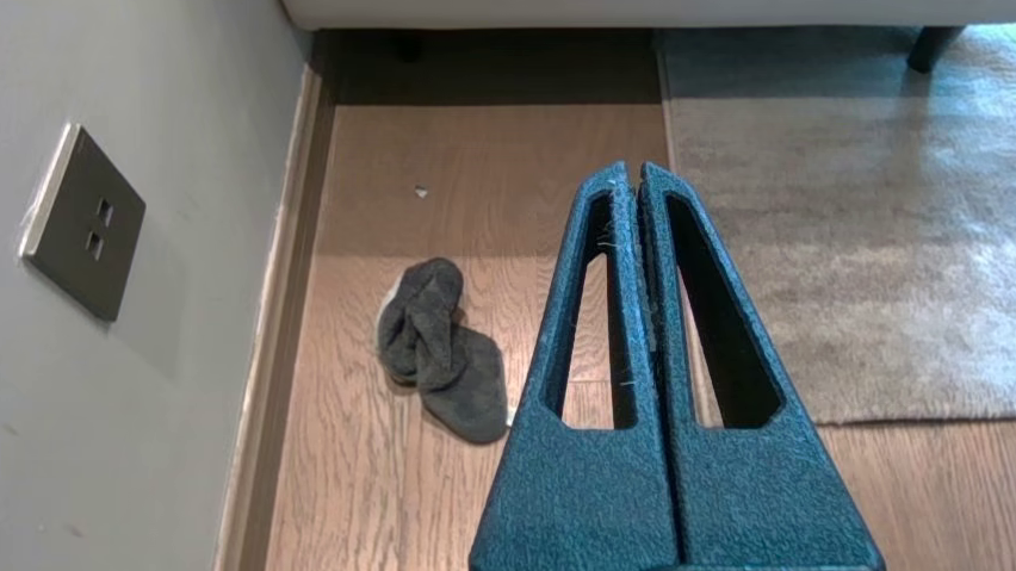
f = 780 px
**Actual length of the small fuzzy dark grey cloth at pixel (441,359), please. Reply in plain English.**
Roughly 6.9in.

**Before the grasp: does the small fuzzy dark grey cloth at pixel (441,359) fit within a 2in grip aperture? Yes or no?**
no

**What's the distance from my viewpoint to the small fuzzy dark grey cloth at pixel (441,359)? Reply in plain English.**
Its depth is about 28.2in.

